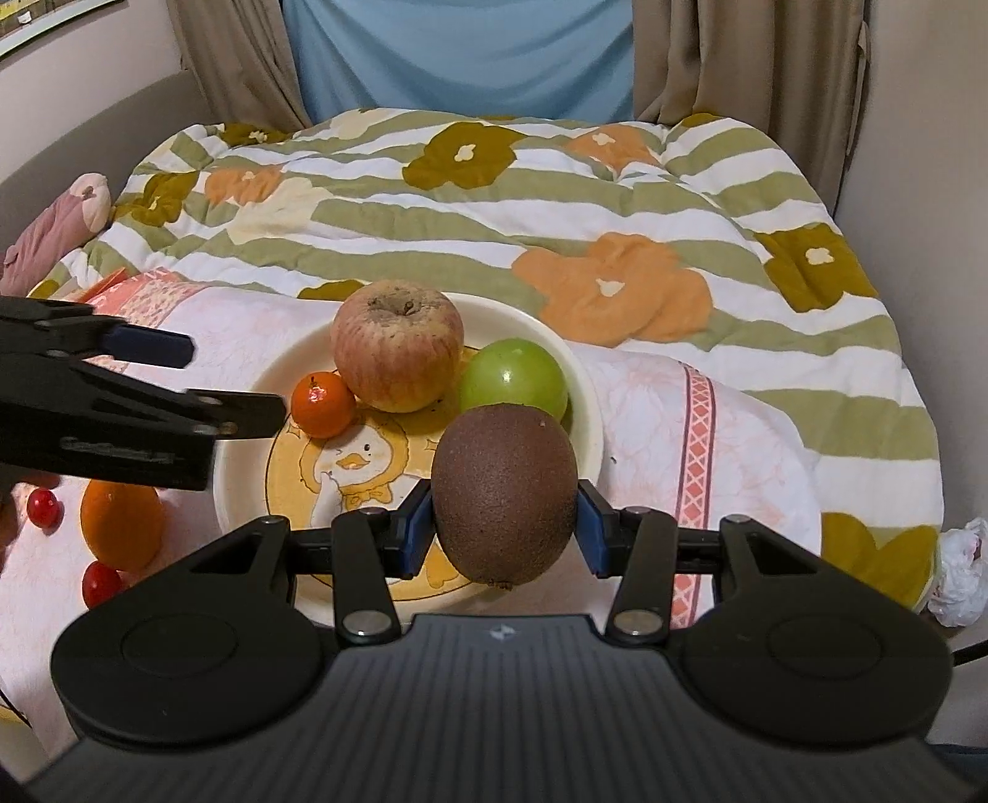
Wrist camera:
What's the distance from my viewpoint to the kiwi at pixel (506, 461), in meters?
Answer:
Close to 0.122 m.
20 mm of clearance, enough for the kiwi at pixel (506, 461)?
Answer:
no
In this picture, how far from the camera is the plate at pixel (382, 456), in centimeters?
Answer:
Roughly 23.9 cm.
